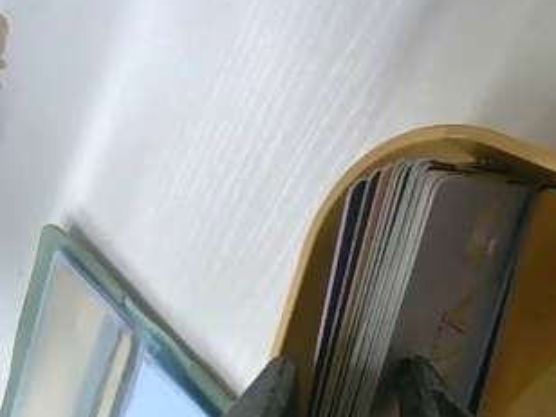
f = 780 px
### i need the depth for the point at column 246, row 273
25.1 centimetres

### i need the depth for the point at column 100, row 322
29.8 centimetres

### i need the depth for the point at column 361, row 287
13.7 centimetres

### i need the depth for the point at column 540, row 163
12.2 centimetres

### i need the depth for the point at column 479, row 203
13.6 centimetres

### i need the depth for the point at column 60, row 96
33.8 centimetres

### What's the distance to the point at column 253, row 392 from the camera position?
12.2 centimetres

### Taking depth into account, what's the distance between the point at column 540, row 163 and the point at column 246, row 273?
14.2 centimetres

